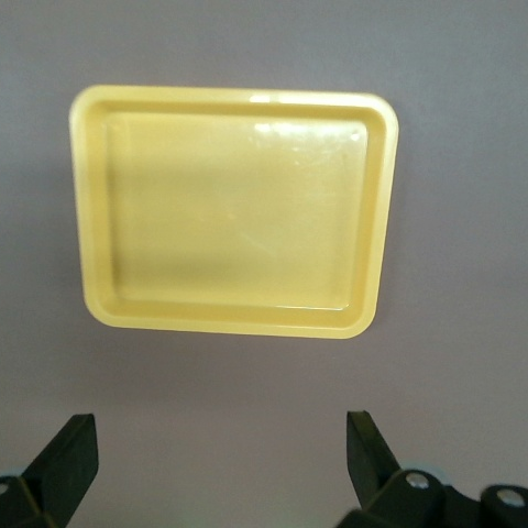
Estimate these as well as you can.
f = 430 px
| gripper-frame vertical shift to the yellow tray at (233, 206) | up: 9 centimetres |
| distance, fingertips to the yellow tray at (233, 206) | 34 centimetres |
